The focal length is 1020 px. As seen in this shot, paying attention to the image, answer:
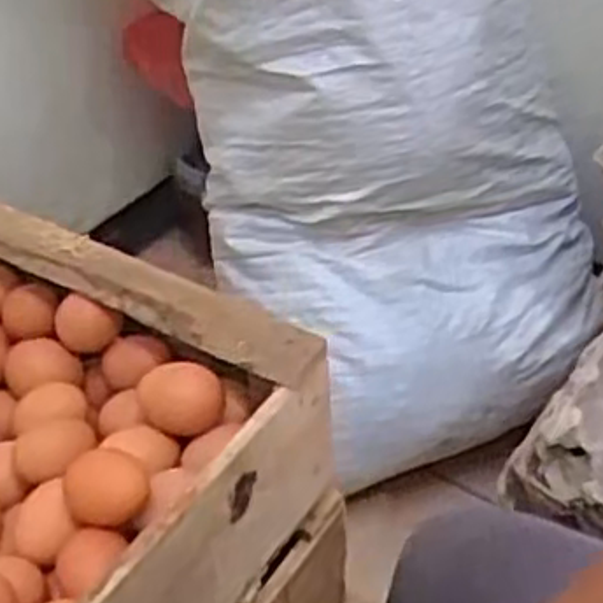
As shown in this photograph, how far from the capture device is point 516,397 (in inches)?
46.42

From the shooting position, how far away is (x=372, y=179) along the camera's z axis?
108.7 centimetres

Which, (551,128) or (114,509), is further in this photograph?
(551,128)

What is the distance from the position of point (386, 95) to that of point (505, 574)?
1.803 ft

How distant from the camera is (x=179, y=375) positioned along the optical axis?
0.635m

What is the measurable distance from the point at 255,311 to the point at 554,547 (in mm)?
231

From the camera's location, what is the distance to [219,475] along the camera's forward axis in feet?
1.865

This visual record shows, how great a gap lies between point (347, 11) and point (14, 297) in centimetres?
43.5

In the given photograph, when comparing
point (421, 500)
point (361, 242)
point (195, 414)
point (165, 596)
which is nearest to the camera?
point (165, 596)

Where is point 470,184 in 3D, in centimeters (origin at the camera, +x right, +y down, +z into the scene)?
(19.2, -13.2, 114.3)

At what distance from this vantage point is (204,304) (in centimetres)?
65.4

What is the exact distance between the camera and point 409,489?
1.264 m

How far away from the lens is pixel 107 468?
0.583 meters

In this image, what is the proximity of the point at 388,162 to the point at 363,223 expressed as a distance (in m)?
0.091

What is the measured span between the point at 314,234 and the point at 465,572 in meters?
0.575

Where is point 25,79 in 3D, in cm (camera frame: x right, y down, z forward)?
(-36.7, -29.5, 134.6)

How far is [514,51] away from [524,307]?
0.295 m

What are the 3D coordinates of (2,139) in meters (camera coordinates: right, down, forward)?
(-0.410, -0.223, 1.396)

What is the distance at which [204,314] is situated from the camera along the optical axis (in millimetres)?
647

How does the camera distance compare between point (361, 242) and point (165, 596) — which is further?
point (361, 242)

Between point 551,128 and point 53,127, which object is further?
point 53,127

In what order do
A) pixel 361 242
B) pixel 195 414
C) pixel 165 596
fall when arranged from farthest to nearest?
pixel 361 242, pixel 195 414, pixel 165 596

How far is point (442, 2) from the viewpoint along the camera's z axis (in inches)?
39.17
